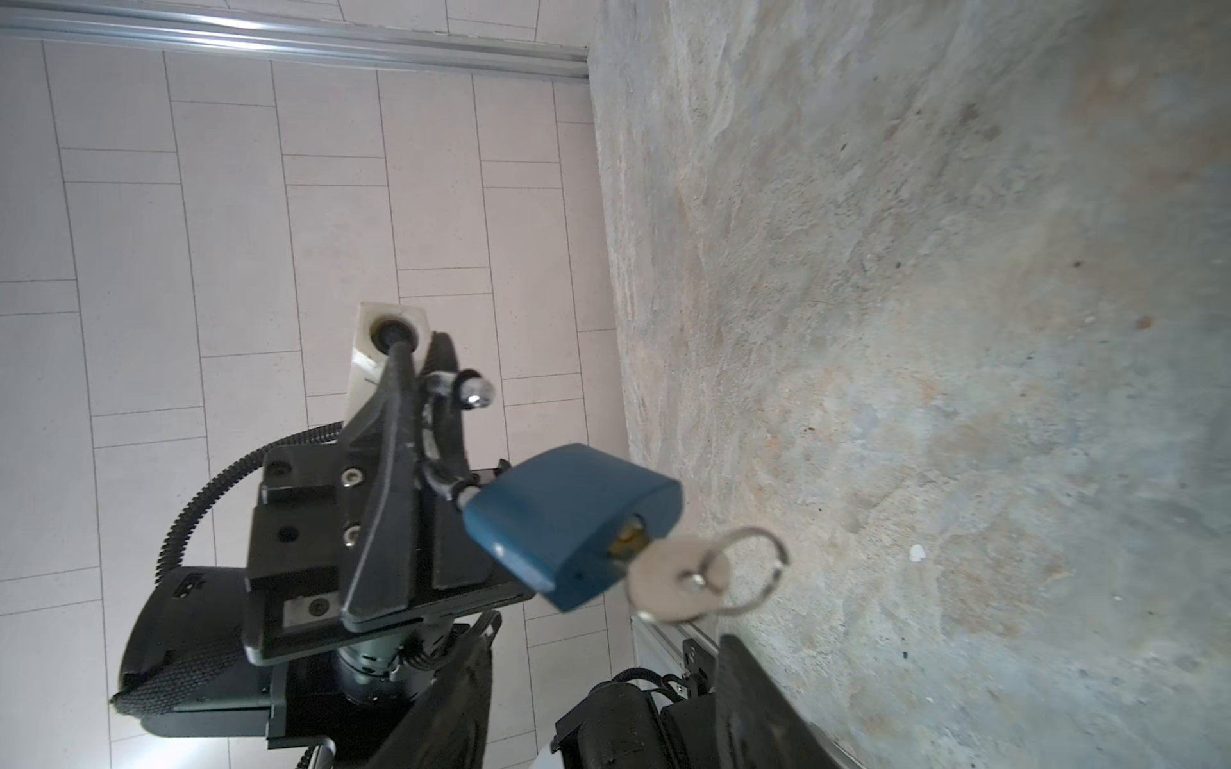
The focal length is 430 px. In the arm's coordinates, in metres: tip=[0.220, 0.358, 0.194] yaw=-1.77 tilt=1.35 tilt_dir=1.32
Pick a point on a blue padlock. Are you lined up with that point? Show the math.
Blue padlock: at (553, 519)
Spot straight below the gripper: (1157, 538)
Offset right in the image: about -0.008 m
Offset up in the image: about 0.030 m
Image right, in the arm's axes = (cos(yaw), sin(yaw)) = (cos(-1.77), sin(-1.77)) = (-0.198, -0.980)
Image up, in the arm's axes = (-sin(yaw), cos(yaw)) = (0.980, -0.198)
Move = offset right * image right + offset up * image up = -0.008 * (-0.198, -0.980) + 0.030 * (0.980, -0.198) = (0.031, 0.002) m
Target = tip + move = (0.220, 0.358) + (0.031, 0.002) = (0.251, 0.360) m
Distance to move = sqrt(0.031^2 + 0.002^2) = 0.031 m
Lined up (within 0.02 m)? 0.031 >= 0.02, so no
